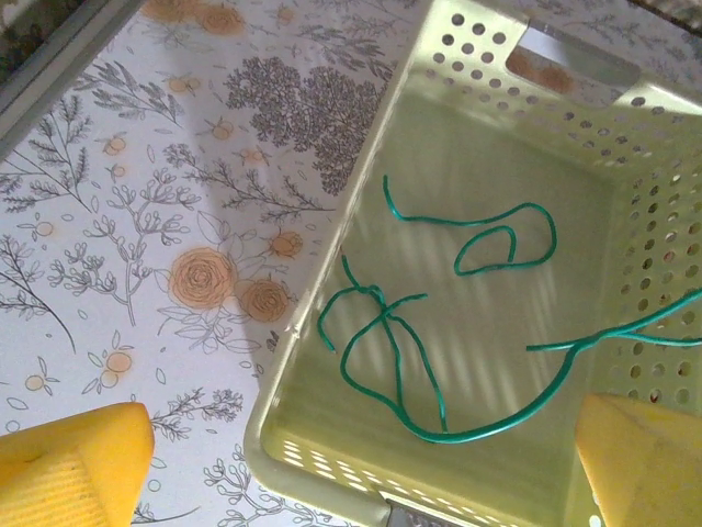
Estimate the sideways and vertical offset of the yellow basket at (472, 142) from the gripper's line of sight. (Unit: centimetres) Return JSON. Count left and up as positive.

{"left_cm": -8.7, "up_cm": 1.3}

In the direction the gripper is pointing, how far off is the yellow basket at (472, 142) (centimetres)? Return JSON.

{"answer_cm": 26.6}

